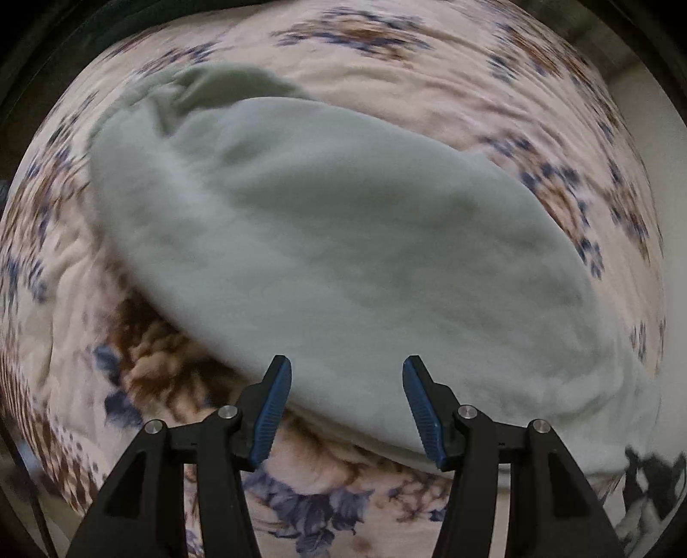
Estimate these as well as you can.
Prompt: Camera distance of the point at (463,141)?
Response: The depth is 9.1 in.

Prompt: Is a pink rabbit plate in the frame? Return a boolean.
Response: False

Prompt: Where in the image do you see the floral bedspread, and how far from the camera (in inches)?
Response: (142,369), 6.3 in

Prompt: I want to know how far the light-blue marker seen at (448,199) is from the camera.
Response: I can't see the light-blue marker here.

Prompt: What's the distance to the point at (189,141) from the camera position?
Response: It's roughly 7.0 in from the lens.

